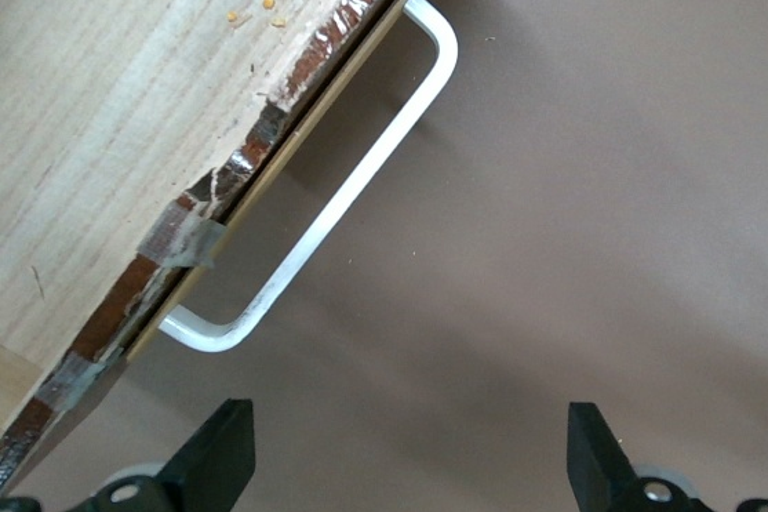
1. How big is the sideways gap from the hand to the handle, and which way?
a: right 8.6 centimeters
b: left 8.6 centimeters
b
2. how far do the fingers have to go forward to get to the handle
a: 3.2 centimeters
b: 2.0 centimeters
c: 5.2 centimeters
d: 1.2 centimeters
c
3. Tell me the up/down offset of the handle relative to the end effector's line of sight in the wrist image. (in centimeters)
up 0.8 centimeters
